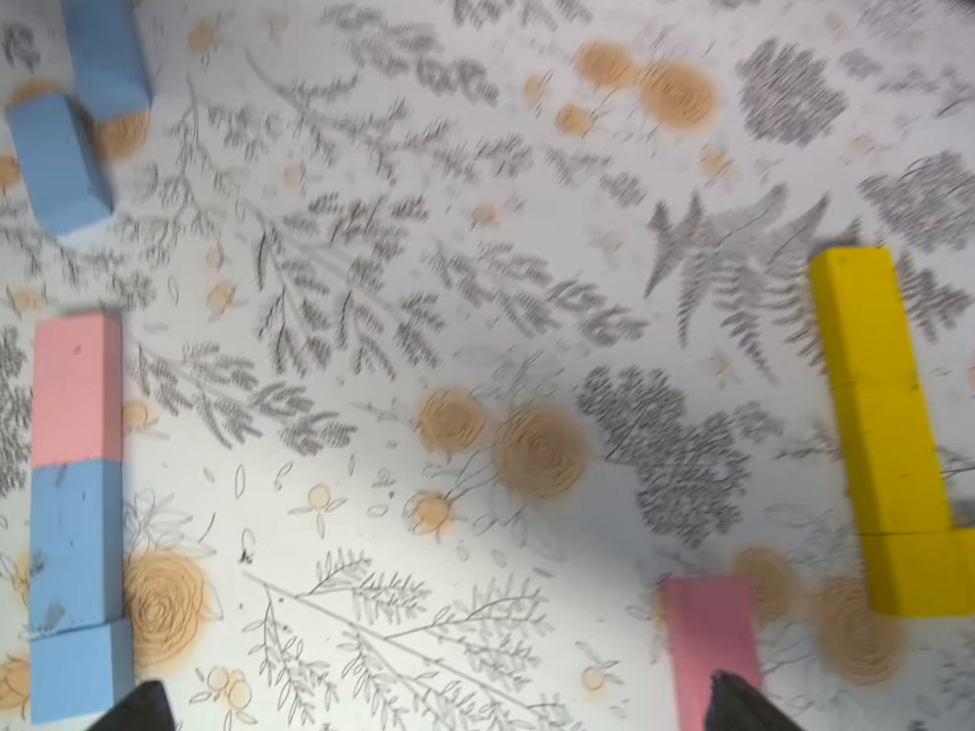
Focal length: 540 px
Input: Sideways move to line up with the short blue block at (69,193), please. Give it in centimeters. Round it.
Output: 17 centimeters to the left, more or less.
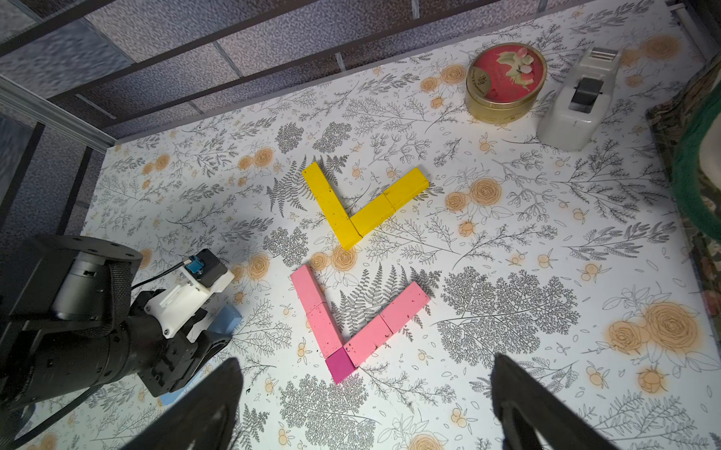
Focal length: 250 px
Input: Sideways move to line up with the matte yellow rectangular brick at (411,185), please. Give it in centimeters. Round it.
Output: 7 centimeters to the right, more or less.
